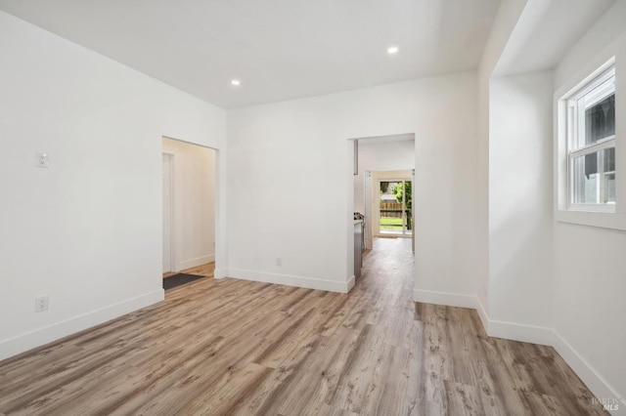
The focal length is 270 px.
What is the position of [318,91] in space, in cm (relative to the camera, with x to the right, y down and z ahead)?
(8, -167, 385)

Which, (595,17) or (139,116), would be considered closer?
(595,17)

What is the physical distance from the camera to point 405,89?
3506mm

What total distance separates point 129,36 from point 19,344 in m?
2.90

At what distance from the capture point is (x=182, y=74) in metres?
3.37

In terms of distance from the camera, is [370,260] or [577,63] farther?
[370,260]

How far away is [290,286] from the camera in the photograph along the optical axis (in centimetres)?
412

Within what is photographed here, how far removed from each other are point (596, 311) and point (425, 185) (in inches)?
77.5

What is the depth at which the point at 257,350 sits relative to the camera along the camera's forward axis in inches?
91.8

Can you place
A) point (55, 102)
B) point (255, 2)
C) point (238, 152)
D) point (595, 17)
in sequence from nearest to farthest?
point (595, 17) < point (255, 2) < point (55, 102) < point (238, 152)

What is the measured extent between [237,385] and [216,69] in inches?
129

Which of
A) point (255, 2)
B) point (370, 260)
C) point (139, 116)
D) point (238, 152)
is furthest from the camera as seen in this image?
point (370, 260)

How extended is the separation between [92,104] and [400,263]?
547 cm

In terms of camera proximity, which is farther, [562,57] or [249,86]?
[249,86]

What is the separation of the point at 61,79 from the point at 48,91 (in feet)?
0.59

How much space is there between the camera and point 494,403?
1686 millimetres

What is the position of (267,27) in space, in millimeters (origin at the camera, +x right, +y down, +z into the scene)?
(-414, -1645, 2461)

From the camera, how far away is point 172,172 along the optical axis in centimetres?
508

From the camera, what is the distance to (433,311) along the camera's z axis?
3.17 m

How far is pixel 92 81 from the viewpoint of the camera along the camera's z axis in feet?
9.29

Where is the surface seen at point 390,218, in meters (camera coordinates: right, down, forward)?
(3.06, 0.40, 10.62)

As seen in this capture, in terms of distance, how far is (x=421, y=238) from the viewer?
348 centimetres

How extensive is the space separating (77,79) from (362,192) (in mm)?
6082
